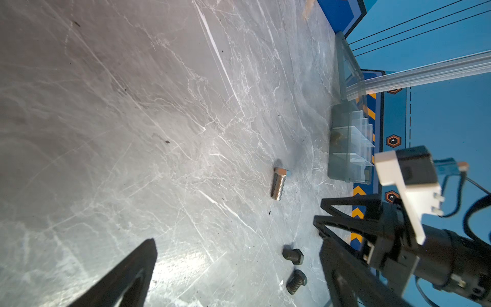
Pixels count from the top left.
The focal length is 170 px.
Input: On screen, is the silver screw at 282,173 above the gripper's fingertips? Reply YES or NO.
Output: YES
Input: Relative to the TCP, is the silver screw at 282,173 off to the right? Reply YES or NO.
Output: YES
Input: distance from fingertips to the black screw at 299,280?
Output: 32.0 centimeters
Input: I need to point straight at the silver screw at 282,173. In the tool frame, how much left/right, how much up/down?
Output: 7.3 centimeters right / 7.0 centimeters down
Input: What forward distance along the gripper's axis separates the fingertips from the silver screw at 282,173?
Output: 17.4 centimeters
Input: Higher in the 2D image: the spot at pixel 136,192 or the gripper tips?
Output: the spot at pixel 136,192
